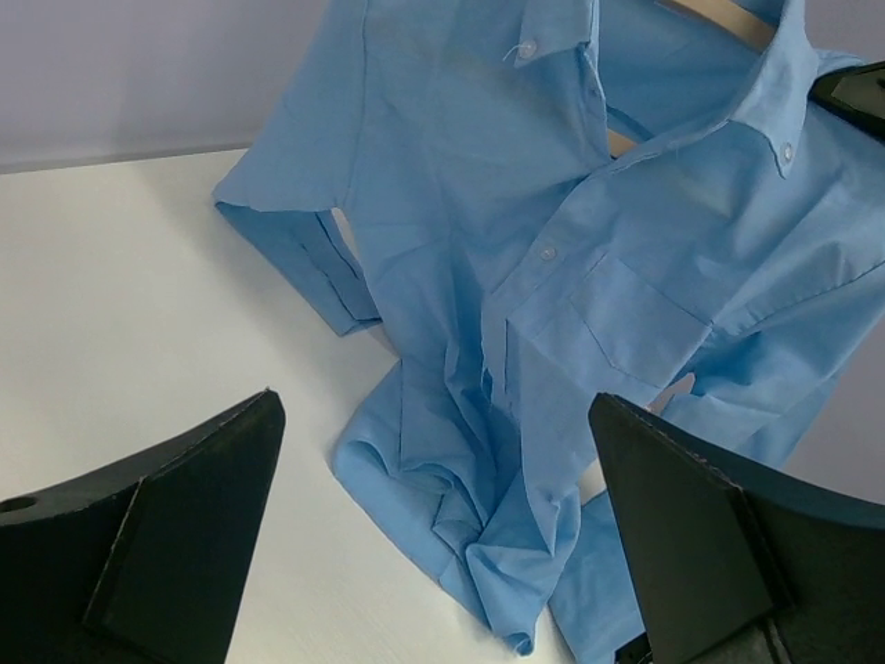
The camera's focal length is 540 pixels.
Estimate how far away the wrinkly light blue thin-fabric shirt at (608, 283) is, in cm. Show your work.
True span ~ 49.1 cm
Endpoints: (316, 37), (796, 442)
Span in the image = sqrt((796 - 316)**2 + (442 - 37)**2) = 628 px
Depth = focal length * true span / span in the image = 540 * 49.1 / 628 = 42.2 cm
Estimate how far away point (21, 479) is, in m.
0.367
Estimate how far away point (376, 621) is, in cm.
43.8
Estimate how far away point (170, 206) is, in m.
0.582
